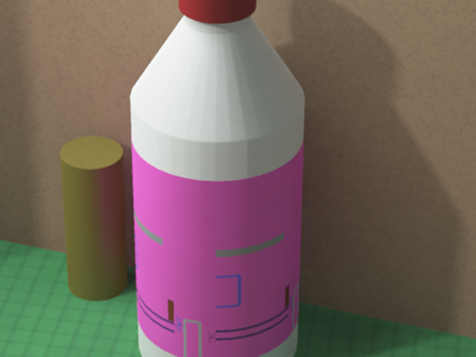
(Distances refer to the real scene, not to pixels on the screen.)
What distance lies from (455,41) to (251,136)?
0.092 meters

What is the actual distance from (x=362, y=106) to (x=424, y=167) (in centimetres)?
3.7

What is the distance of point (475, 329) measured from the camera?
0.745 m

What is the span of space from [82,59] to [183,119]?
0.335 ft

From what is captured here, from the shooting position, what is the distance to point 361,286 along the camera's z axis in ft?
2.472

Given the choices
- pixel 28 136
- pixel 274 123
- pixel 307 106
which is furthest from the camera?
pixel 28 136

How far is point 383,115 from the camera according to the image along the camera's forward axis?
2.310ft

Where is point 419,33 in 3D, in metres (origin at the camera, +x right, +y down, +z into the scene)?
(0.072, -0.057, 0.679)

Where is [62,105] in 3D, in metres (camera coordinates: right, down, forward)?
(-0.077, -0.032, 0.756)

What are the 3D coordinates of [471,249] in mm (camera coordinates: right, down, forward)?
(99, 30, 724)

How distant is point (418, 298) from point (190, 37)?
0.171 meters

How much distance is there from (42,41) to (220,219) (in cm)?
13.0

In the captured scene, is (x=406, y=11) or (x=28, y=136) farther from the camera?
(x=28, y=136)

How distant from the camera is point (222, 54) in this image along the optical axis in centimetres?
65.0

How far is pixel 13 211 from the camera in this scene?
0.797m

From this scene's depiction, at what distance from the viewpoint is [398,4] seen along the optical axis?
0.675 m

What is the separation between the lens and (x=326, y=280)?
2.487ft

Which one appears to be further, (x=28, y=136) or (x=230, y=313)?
(x=28, y=136)

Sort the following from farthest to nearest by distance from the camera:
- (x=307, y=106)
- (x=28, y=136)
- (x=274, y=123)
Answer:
(x=28, y=136)
(x=307, y=106)
(x=274, y=123)

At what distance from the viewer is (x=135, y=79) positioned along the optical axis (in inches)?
28.96

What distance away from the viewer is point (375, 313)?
759 millimetres

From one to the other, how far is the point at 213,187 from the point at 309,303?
12.6 centimetres

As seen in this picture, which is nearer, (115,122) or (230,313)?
(230,313)
